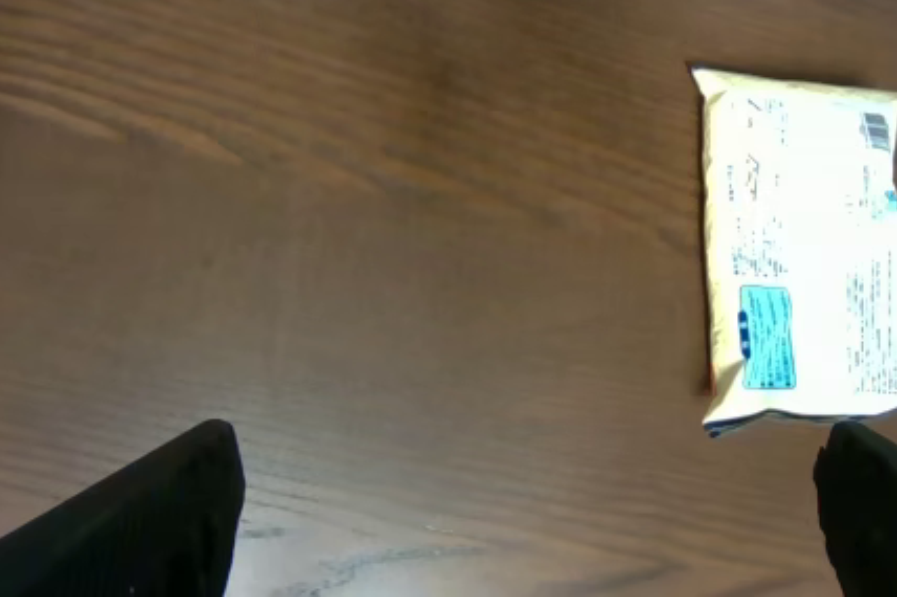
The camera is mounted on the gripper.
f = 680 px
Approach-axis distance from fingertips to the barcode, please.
About 12.2 inches
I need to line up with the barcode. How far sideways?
Right: 8.1 inches
